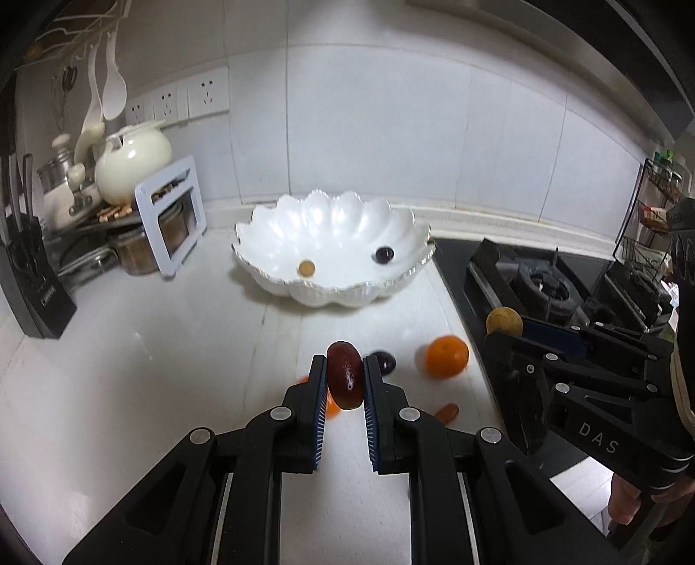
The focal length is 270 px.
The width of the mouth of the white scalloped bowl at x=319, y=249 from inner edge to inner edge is 27 cm.
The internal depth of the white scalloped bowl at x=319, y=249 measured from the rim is 6 cm.
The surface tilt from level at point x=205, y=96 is 90 degrees.
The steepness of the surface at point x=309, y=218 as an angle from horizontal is 46 degrees.
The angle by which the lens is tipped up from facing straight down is 52 degrees.
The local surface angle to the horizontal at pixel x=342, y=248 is 3 degrees.
